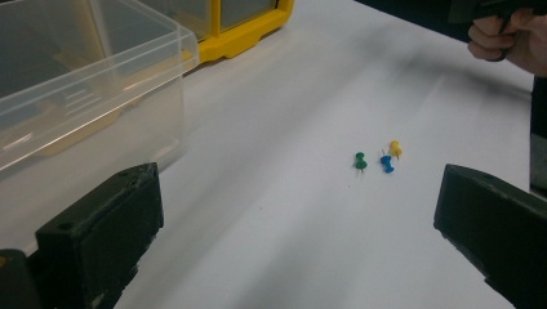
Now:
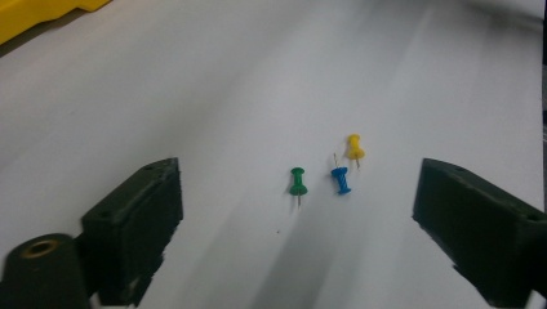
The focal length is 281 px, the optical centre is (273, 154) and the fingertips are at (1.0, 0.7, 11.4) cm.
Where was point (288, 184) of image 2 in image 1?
[354, 161]
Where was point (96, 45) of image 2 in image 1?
[234, 76]
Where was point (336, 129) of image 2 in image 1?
[383, 136]
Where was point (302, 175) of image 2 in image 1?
[363, 158]
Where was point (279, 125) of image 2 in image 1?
[346, 129]
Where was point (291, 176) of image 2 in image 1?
[356, 157]
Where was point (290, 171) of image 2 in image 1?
[355, 155]
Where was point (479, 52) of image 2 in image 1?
[479, 105]
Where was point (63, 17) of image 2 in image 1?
[215, 60]
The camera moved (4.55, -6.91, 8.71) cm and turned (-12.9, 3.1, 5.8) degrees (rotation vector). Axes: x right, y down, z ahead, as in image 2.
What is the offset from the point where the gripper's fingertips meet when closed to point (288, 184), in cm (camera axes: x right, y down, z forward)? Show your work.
In image 1: (354, 161)
Lens distortion: small
Corrected for the turn = (354, 161) rotated by (12.9, -3.1, -5.8) degrees = (336, 90)
Disparity in y = 90 - 184 = -94 px
Pixels from centre = 90 - 154 = -64 px
Depth = (focal length * move down - pixels from centre * move ahead) / disparity = (281 * (-6.91) - (-64) * 8.71) / (-94) = (-1941.71 - (-557.44)) / (-94) = -1384.27 / (-94) = 14.7 cm
Right of the camera = (x - centre x) * depth / focal length = (288 - 273) * 14.7 / 281 = 0.8 cm
Down from the camera = (y - centre y) * depth / focal length = (184 - 154) * 14.7 / 281 = 1.6 cm
Offset = (right, down, depth) - fingertips = (0.8, 1.6, 14.7) - (1.0, 0.7, 11.4) = (-0.2, 0.9, 3.3) cm
Between the fingers? no
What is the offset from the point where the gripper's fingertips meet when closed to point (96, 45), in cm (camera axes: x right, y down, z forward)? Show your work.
In image 1: (234, 76)
Lens distortion: small
Corrected for the turn = (234, 76) rotated by (12.9, -3.1, -5.8) degrees = (202, 7)
Disparity in x = 202 - 96 = 106 px
Pixels from centre = 202 - 273 = -71 px
Depth = (focal length * move right - pixels from centre * move ahead) / disparity = (281 * 4.55 - (-71) * 8.71) / 106 = (1278.55 - (-618.41)) / 106 = 1896.96 / 106 = 17.9 cm
Right of the camera = (x - centre x) * depth / focal length = (96 - 273) * 17.9 / 281 = -11.3 cm
Down from the camera = (y - centre y) * depth / focal length = (45 - 154) * 17.9 / 281 = -6.9 cm
Offset = (right, down, depth) - fingertips = (-11.3, -6.9, 17.9) - (1.0, 0.7, 11.4) = (-12.3, -7.6, 6.5) cm
Between the fingers? no
